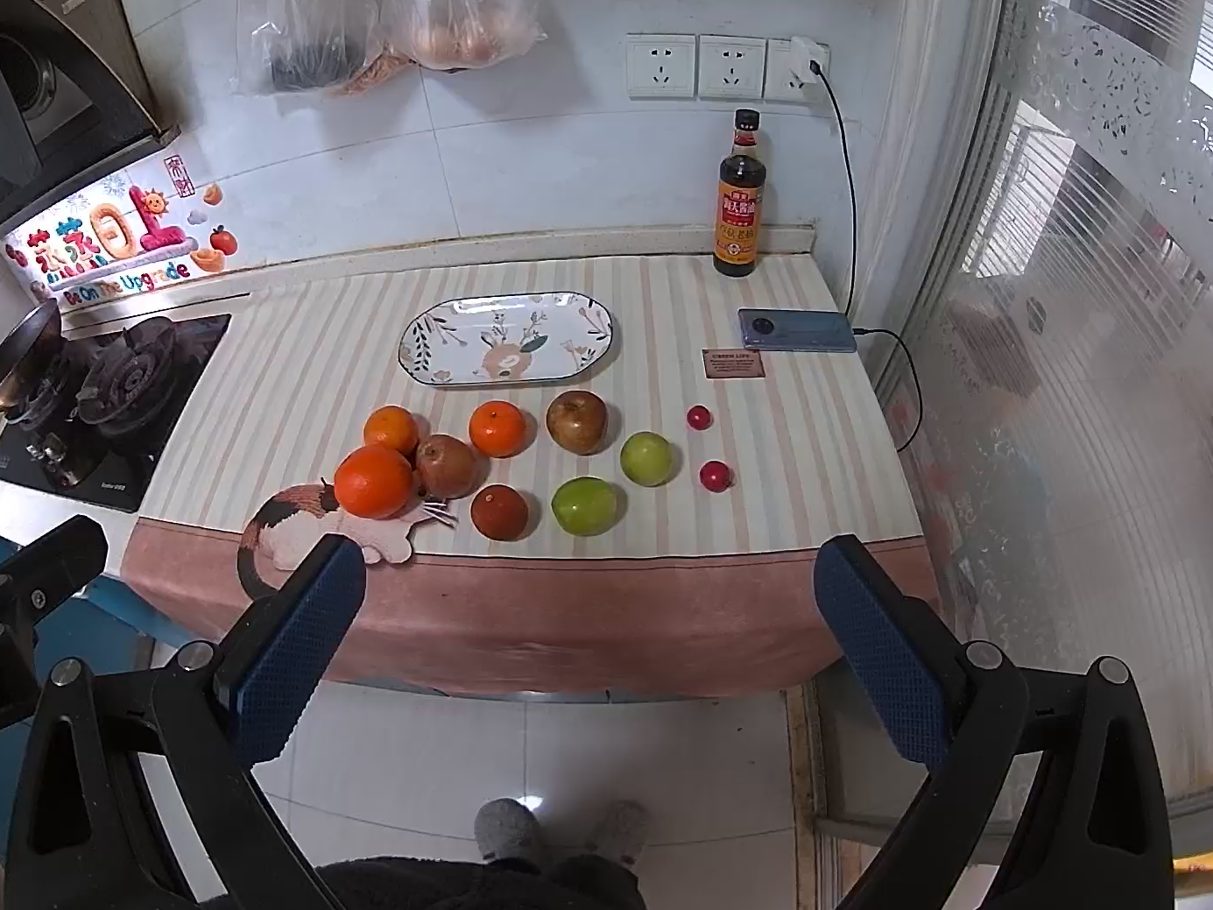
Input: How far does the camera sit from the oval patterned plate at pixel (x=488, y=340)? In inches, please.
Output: About 27.7 in
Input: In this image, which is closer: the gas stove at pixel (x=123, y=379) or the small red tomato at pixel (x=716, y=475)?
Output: The small red tomato
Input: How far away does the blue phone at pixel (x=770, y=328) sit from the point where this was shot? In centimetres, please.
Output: About 68.1 cm
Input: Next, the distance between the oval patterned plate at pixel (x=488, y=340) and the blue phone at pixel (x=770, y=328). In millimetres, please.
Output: About 370 mm
